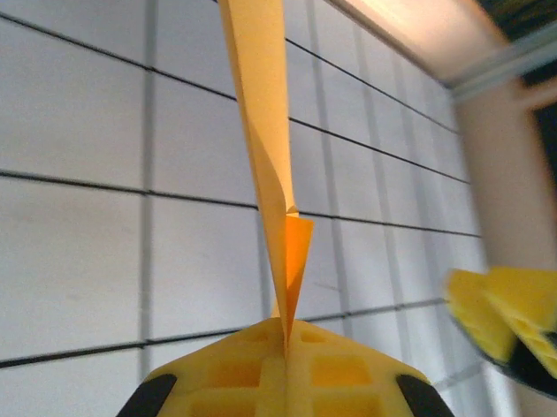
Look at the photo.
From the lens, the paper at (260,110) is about 7 centimeters away.
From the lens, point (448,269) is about 52 centimeters away.
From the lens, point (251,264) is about 29 centimeters away.
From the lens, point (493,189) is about 67 centimeters away.
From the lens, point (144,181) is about 24 centimeters away.
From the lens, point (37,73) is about 21 centimeters away.
